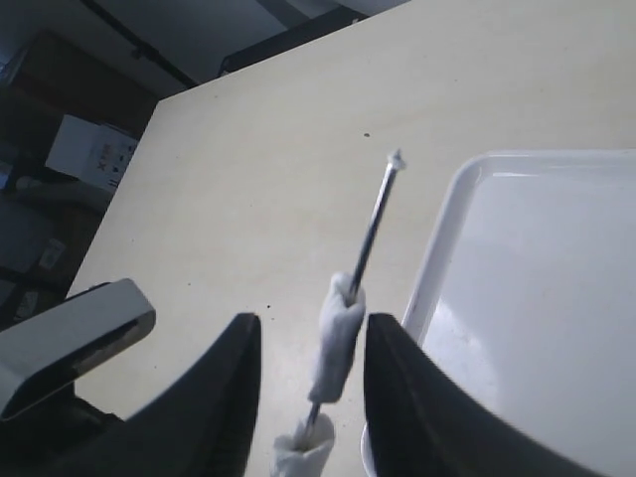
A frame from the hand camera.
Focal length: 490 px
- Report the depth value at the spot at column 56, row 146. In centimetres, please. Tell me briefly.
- From the viewpoint of this photo, the spot at column 56, row 146 is 173.1 centimetres away.
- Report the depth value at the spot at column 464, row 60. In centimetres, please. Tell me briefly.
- From the viewpoint of this photo, the spot at column 464, row 60 is 47.5 centimetres away.
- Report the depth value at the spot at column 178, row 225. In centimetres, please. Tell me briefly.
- From the viewpoint of this photo, the spot at column 178, row 225 is 74.9 centimetres away.
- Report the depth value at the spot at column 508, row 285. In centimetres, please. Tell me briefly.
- From the viewpoint of this photo, the spot at column 508, row 285 is 34.2 centimetres away.
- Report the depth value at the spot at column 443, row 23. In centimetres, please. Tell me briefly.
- From the viewpoint of this photo, the spot at column 443, row 23 is 52.1 centimetres away.
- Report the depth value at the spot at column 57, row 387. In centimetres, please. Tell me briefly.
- From the viewpoint of this photo, the spot at column 57, row 387 is 19.7 centimetres away.
